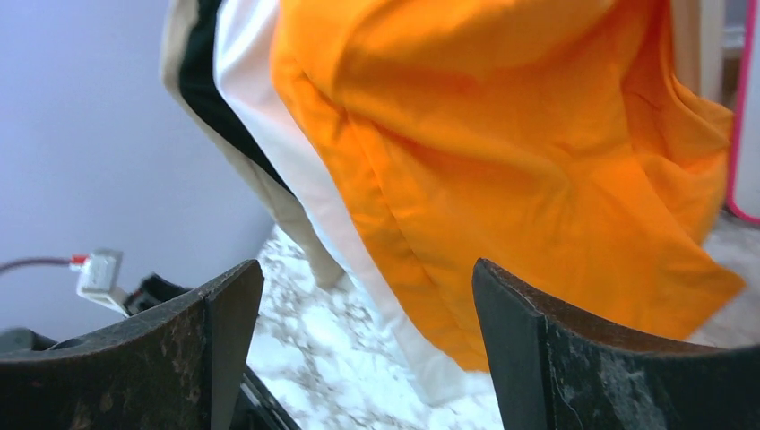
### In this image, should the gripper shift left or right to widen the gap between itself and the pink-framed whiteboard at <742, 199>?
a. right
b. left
b

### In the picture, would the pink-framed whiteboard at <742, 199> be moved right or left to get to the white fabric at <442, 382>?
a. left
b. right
a

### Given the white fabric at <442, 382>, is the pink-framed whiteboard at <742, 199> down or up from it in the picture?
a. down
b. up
b

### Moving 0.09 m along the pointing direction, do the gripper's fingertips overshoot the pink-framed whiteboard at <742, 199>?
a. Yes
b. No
b

